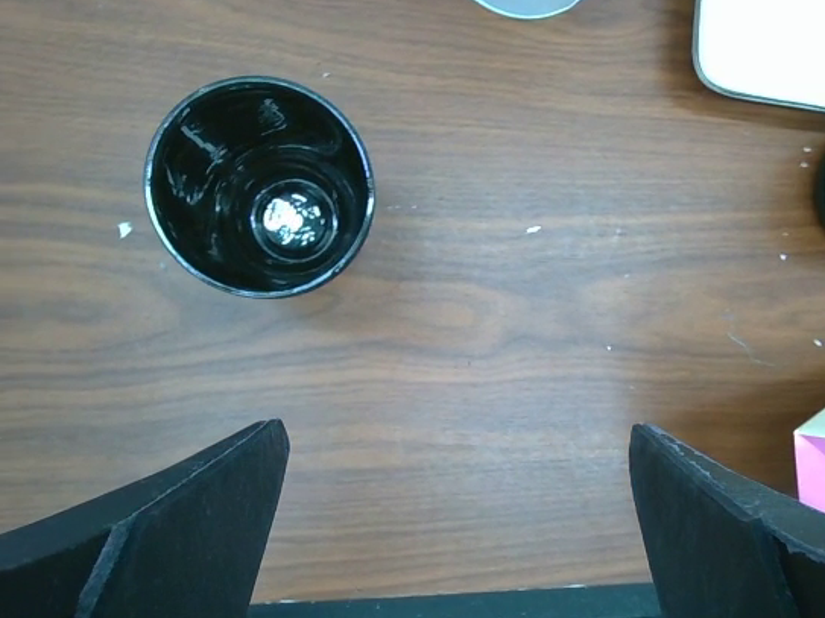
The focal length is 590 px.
* **lens-to-black takeout cup located at [260, 186] distance:** 31 centimetres
* **the black takeout cup located at [260, 186] offset from gripper (L/R):** left: 11 centimetres
